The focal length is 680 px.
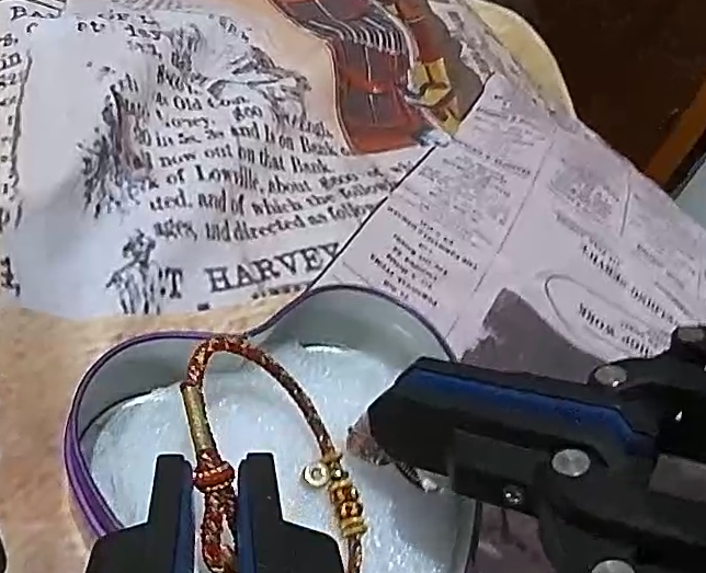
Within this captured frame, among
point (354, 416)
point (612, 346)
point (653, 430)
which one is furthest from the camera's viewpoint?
point (612, 346)

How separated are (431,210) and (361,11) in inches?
7.76

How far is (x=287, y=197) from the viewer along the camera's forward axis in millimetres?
249

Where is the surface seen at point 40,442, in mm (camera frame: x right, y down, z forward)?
(-77, 39, 151)

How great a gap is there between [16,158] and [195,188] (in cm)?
6.1

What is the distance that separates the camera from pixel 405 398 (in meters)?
0.15

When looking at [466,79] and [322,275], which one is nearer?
[322,275]

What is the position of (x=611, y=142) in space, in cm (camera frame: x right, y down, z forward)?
(78.5, -42.4, 189.0)

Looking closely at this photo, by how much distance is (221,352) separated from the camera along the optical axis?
15.7 cm

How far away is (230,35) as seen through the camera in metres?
0.29

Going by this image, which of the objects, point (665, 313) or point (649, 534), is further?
point (665, 313)

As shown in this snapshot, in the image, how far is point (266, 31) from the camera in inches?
12.20

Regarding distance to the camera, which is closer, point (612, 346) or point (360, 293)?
point (360, 293)

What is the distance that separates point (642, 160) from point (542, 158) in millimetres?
1694

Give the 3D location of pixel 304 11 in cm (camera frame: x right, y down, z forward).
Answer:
(-2.5, -17.2, 39.7)

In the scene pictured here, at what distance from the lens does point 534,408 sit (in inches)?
5.17

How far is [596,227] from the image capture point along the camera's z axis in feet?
0.92

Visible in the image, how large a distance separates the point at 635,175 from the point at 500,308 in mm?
167

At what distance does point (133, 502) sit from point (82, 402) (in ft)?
0.08

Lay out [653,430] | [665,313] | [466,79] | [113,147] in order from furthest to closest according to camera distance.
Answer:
[466,79], [665,313], [113,147], [653,430]

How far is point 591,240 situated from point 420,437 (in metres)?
0.16

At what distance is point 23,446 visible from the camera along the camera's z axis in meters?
0.15

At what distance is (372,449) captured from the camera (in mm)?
161
